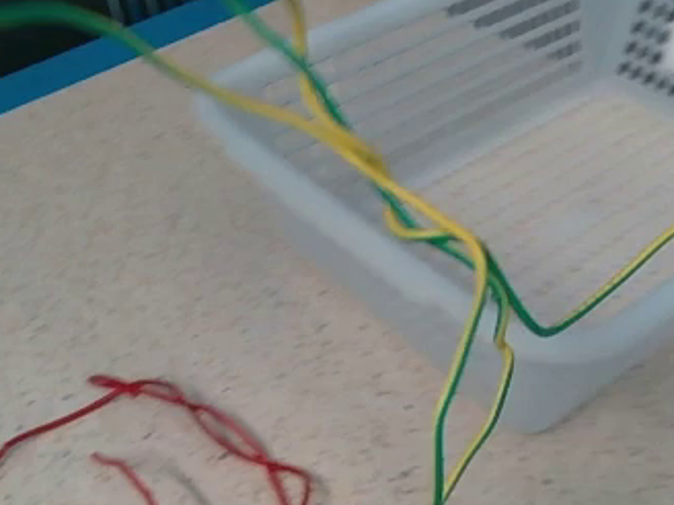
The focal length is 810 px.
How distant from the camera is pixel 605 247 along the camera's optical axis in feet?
1.504

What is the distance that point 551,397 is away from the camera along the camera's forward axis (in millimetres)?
321

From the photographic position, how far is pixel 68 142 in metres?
0.595

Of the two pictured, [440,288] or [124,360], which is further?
[124,360]

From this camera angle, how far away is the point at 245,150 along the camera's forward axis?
37.6 cm

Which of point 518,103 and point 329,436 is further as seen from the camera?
point 518,103

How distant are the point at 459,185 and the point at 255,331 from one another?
16.6cm

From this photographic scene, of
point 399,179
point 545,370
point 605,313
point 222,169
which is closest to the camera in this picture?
point 545,370

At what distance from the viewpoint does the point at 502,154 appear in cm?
53.4

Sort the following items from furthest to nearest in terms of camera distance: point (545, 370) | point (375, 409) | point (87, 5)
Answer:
point (87, 5)
point (375, 409)
point (545, 370)

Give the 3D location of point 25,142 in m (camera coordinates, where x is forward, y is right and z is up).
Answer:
(0.599, -0.230, 0.080)

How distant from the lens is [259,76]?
1.427 feet

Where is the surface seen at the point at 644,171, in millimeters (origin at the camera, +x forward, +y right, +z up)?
(510, 190, 50)

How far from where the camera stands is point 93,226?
51.4 cm

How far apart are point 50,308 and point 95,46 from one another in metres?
0.356

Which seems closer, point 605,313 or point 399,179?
point 605,313

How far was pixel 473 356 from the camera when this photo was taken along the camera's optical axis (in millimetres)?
349

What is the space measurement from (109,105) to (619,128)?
0.373 meters

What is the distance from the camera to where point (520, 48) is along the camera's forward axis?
0.542 m

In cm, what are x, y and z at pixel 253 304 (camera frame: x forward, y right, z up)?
(44.8, -4.6, -3.0)

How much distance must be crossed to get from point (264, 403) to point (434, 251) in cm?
14.0

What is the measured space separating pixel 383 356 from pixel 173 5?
50.0cm

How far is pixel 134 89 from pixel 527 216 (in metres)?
0.335
